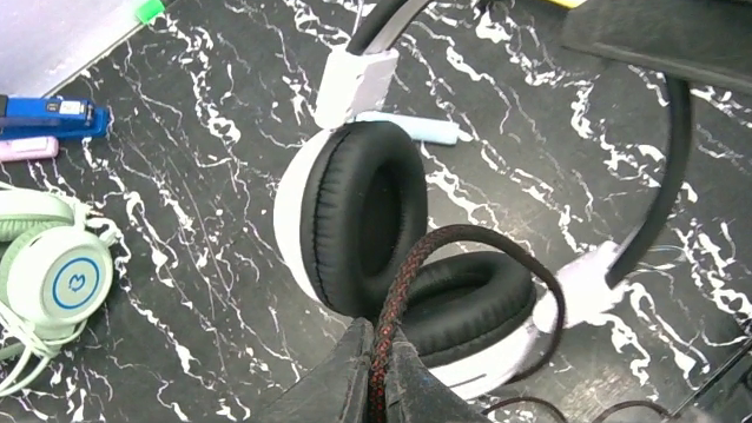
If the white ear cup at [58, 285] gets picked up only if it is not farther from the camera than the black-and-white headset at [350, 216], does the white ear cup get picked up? no
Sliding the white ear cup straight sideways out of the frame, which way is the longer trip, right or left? right
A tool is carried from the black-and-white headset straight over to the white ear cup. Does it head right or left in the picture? left
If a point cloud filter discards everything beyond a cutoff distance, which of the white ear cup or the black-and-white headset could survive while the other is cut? the black-and-white headset
